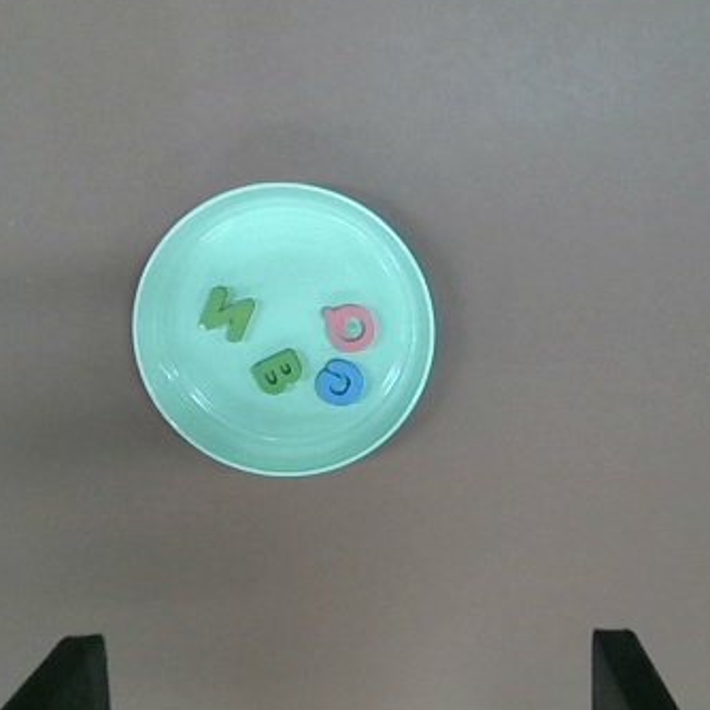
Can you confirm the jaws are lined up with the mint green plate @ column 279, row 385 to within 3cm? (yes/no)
No.

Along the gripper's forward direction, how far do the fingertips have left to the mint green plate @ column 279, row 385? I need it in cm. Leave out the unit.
40.4

